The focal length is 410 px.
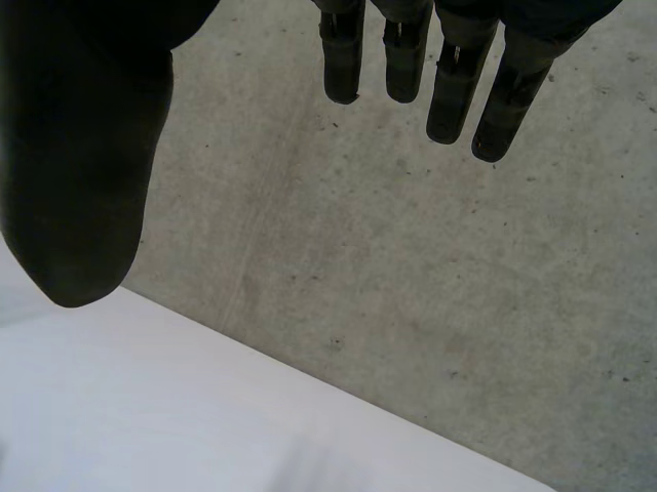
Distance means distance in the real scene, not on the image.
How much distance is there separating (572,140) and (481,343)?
0.34m

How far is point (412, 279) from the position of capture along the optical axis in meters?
0.67

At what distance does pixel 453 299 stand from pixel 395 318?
3.90 inches

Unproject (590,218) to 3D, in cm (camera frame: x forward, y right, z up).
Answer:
(59.9, 39.7, 3.6)

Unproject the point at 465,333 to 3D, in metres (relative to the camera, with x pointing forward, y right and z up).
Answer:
(0.658, 0.229, -0.149)

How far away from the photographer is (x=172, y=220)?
76.3 cm

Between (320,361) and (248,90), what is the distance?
495 mm

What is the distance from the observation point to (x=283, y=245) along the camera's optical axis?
28.26 inches

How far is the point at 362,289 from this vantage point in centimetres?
69.2

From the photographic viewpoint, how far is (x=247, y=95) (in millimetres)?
710

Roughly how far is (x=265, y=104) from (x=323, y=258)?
0.29 metres

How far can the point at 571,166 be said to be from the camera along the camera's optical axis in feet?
1.98

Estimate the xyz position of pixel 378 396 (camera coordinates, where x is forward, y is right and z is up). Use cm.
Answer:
(70.0, 9.3, -26.7)

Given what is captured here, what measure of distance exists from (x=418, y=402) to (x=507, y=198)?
36.8cm

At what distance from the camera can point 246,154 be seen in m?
0.72

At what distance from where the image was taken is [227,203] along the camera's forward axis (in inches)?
28.95

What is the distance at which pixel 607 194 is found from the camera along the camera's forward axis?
592 millimetres

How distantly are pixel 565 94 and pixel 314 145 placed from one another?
0.39 meters
